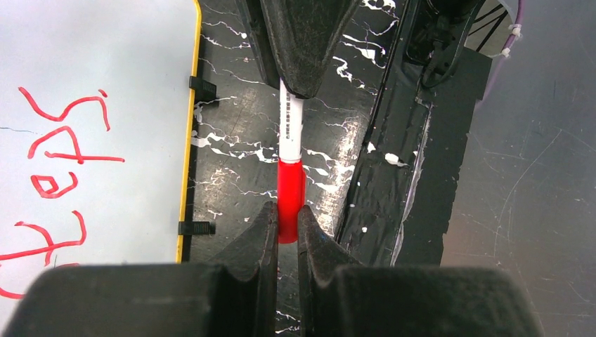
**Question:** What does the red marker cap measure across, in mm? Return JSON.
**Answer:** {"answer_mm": 12}

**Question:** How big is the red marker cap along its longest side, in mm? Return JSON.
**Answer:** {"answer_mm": 36}

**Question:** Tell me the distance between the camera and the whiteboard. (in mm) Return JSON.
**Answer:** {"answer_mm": 238}

